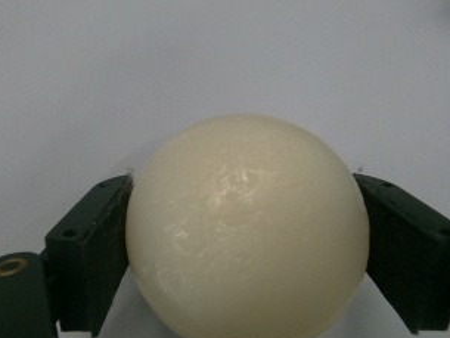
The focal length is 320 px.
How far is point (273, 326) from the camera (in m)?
0.069
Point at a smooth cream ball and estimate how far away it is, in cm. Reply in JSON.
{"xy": [248, 230], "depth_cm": 7.1}
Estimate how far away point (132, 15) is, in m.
0.155
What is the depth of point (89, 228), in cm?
6.9
